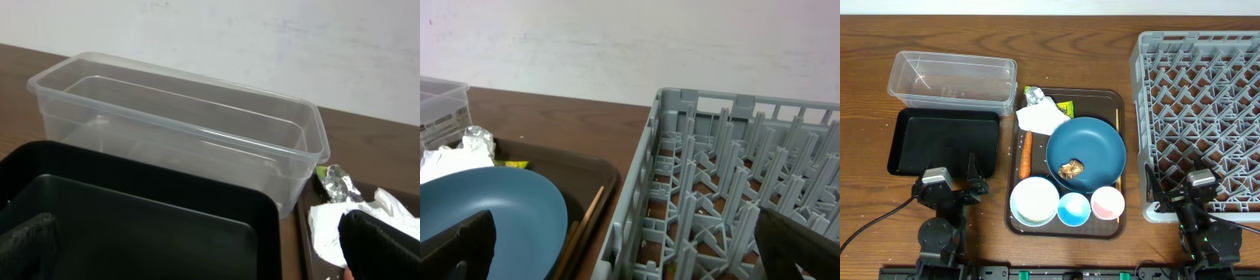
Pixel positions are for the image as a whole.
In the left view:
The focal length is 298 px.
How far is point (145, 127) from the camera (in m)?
0.305
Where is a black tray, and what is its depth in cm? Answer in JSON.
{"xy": [135, 223], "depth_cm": 29.4}
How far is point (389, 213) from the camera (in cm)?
30.3
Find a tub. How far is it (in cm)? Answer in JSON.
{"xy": [180, 127], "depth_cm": 29.7}
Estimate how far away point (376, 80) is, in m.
0.573
